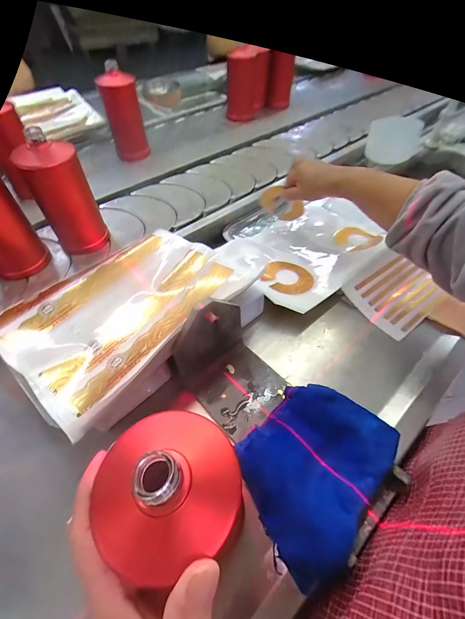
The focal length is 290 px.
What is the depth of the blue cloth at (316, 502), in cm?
29.7
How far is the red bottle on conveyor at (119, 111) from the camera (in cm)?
68.8
